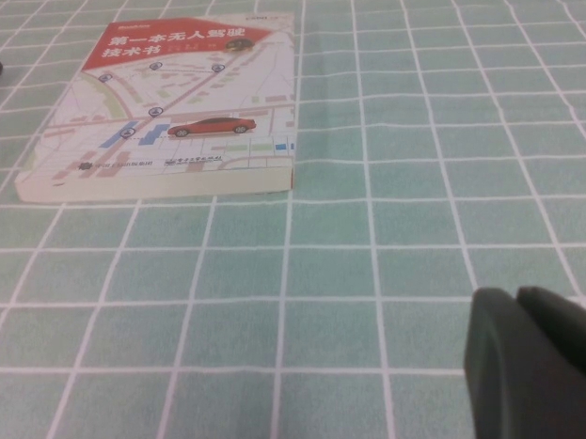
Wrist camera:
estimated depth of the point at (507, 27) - 0.500 metres.
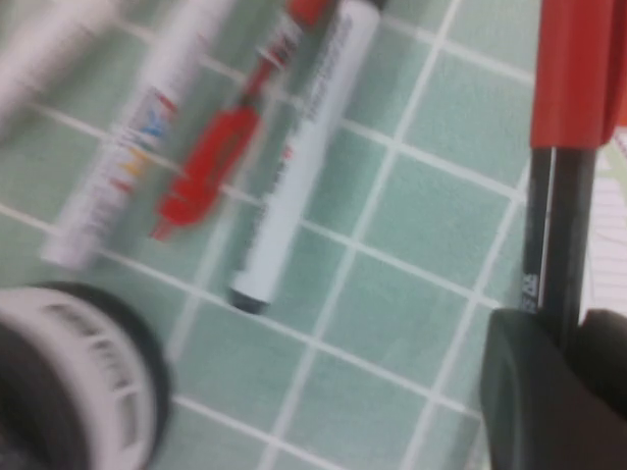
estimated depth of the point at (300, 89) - 0.232 metres.
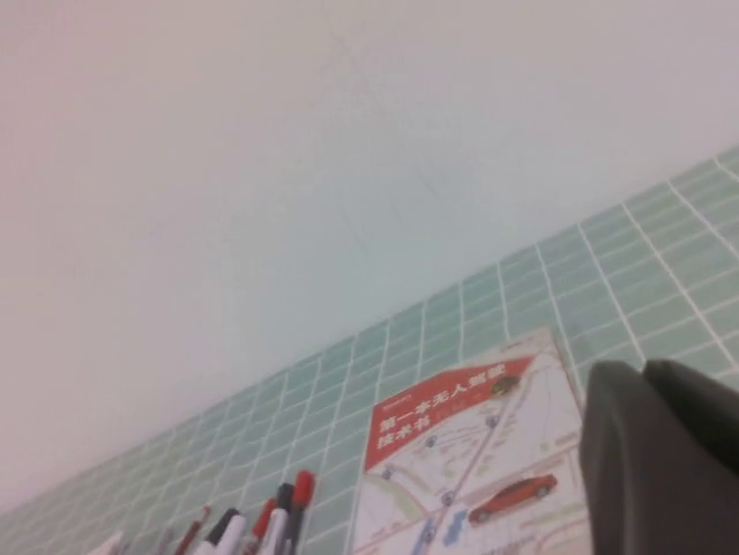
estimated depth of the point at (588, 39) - 0.661 metres.
